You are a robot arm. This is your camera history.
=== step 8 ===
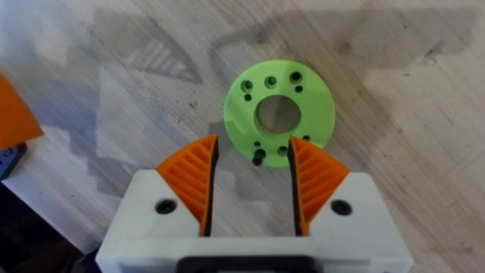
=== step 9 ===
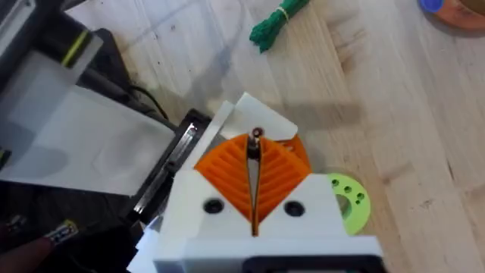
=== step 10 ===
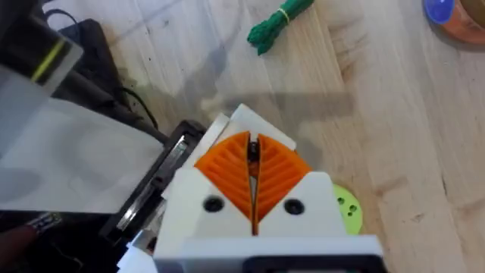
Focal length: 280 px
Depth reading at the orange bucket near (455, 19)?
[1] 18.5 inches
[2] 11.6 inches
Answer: [2]
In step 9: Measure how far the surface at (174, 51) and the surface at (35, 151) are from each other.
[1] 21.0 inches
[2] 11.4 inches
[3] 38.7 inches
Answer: [2]
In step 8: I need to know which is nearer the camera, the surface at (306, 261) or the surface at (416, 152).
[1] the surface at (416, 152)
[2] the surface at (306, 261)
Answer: [2]
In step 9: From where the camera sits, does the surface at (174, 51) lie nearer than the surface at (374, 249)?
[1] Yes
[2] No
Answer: [2]
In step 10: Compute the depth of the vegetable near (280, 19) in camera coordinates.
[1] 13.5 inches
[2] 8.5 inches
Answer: [1]
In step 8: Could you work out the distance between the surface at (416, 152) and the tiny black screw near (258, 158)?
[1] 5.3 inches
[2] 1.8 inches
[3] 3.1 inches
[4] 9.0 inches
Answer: [1]
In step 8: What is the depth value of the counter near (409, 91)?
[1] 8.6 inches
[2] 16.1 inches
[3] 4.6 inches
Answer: [1]
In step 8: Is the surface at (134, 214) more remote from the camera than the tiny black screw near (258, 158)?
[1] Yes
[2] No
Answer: [2]
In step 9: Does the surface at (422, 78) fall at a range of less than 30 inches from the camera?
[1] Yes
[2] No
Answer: [1]
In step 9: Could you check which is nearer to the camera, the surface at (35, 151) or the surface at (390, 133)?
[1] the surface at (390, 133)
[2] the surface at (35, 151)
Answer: [2]
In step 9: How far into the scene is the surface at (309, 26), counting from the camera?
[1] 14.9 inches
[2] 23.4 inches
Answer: [1]
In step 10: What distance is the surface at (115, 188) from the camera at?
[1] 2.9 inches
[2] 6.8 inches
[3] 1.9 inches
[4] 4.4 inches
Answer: [2]
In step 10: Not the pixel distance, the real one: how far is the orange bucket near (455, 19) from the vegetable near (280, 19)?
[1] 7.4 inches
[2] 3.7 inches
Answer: [1]
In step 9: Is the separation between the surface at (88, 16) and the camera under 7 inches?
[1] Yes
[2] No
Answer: [2]
